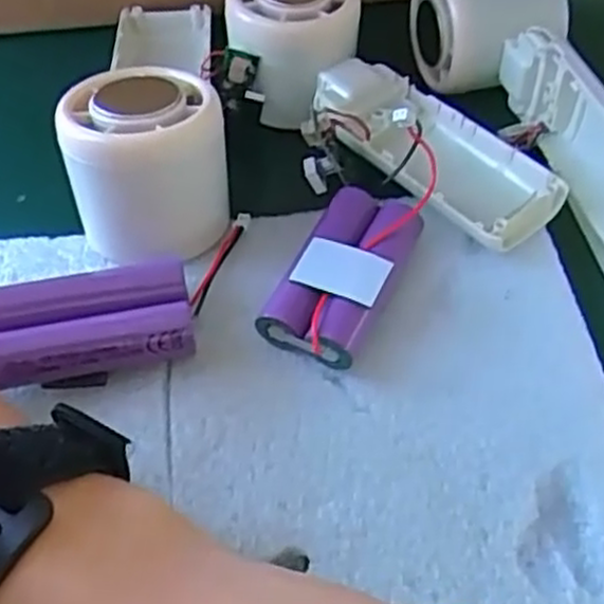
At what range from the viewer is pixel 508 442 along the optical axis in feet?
0.84

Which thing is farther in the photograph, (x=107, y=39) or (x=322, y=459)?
(x=107, y=39)

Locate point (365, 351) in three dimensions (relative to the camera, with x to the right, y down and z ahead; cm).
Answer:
(2.1, 1.7, 27.2)

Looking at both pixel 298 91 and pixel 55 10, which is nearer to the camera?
pixel 298 91

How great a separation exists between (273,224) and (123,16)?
155 millimetres

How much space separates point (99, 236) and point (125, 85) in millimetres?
56

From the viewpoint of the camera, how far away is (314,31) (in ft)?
1.07

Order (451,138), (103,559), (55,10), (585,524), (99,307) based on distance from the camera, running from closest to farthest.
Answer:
(103,559) → (585,524) → (99,307) → (451,138) → (55,10)

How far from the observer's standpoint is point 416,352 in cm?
27.8

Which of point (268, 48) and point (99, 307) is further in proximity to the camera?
point (268, 48)

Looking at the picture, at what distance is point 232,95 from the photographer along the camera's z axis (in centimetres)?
34.1

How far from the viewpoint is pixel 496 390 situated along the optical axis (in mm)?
269

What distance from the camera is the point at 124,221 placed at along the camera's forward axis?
0.947 feet

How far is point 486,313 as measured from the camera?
0.29 meters

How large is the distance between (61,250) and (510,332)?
16.8 cm

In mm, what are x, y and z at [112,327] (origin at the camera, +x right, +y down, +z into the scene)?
(-62, 8, 266)

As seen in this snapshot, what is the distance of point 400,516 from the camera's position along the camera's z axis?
0.799ft

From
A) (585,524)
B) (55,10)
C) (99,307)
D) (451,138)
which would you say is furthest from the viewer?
(55,10)

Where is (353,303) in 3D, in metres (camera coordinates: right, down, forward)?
(0.017, 0.000, 0.267)

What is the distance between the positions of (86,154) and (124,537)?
132 mm

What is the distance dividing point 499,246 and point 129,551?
17.0 centimetres

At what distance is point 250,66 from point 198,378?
138 mm

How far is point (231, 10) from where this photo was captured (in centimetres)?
33.1
